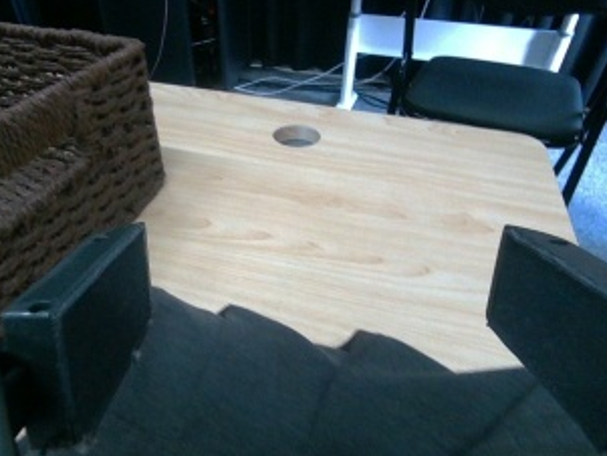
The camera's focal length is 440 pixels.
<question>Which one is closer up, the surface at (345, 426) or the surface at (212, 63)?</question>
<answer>The surface at (345, 426).</answer>
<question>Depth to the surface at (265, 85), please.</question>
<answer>6.9 ft.</answer>
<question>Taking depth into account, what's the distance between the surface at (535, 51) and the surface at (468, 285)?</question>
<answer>5.3 ft.</answer>
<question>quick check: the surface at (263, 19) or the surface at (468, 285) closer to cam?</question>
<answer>The surface at (468, 285).</answer>
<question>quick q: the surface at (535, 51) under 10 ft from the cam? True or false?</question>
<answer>True.</answer>
